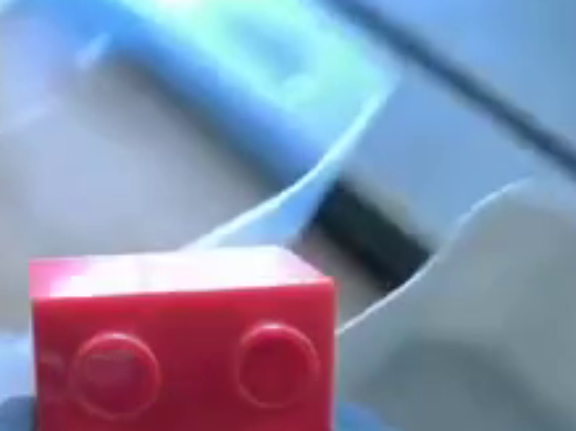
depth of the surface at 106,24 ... 0.399 m
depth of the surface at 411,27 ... 2.133 m
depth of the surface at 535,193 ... 0.279 m
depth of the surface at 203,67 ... 0.374 m
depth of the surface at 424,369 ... 0.318 m
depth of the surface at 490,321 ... 0.308 m
